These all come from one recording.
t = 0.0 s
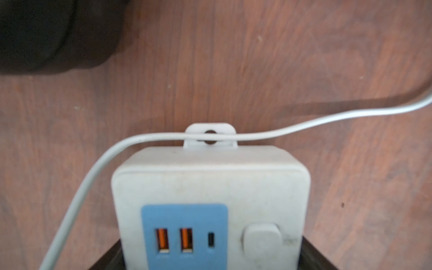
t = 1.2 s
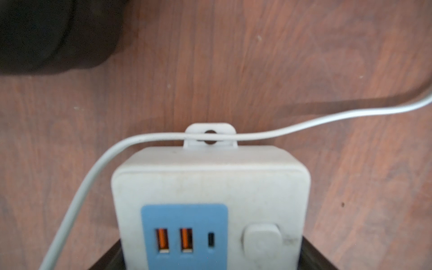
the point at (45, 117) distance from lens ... 77 mm.
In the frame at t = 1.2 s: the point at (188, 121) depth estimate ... 79 mm.
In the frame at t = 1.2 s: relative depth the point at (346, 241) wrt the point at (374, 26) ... 30 mm.
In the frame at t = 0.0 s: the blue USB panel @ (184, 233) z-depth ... 65 mm.
